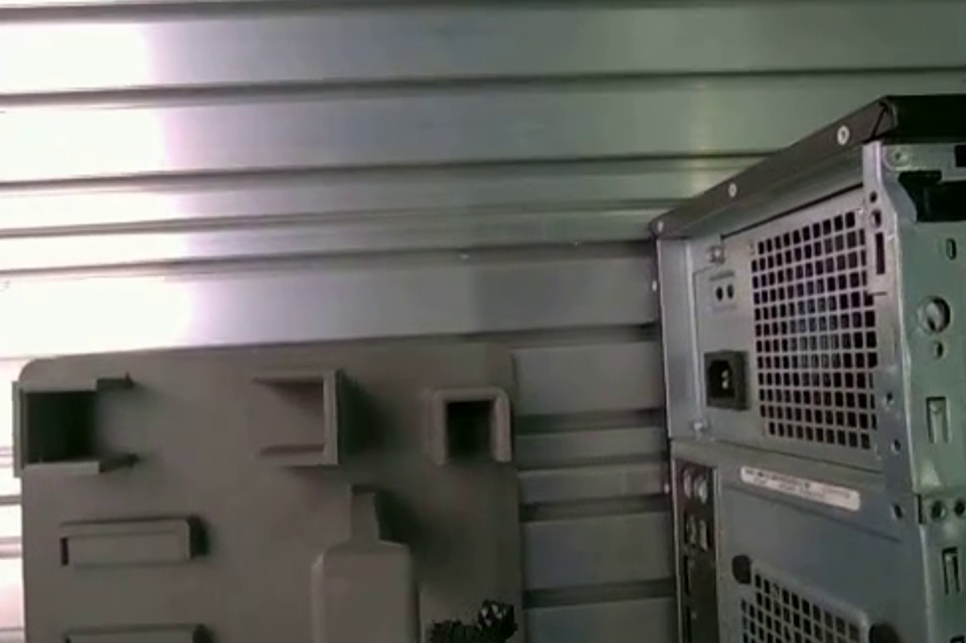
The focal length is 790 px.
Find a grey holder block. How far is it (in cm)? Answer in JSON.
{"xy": [469, 417], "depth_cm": 34.5}
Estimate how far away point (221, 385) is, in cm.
34.7
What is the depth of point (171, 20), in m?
0.358
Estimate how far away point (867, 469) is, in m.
0.223
